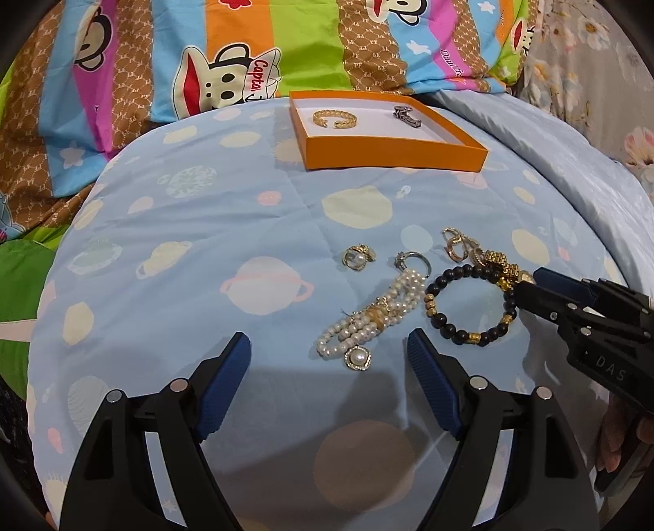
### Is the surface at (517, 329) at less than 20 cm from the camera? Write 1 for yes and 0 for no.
1

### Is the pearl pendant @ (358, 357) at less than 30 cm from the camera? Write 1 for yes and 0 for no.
1

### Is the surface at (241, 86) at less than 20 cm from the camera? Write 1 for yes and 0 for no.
0

